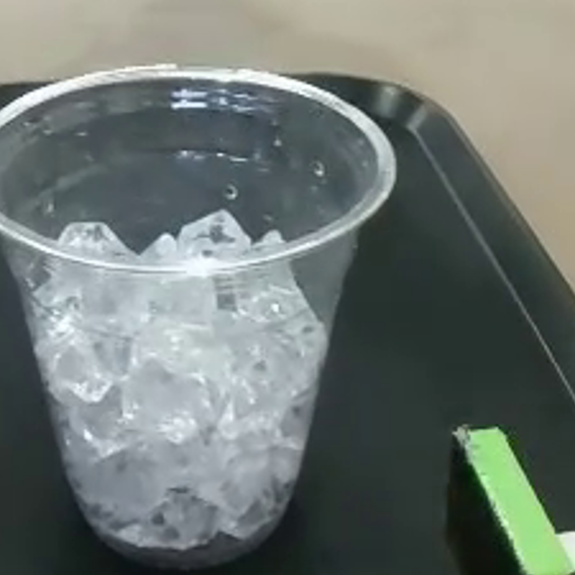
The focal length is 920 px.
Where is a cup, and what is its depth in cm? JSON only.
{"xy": [177, 313], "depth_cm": 18.2}
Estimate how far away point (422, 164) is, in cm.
42.2
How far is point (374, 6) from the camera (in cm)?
61.8
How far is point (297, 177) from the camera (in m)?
0.23
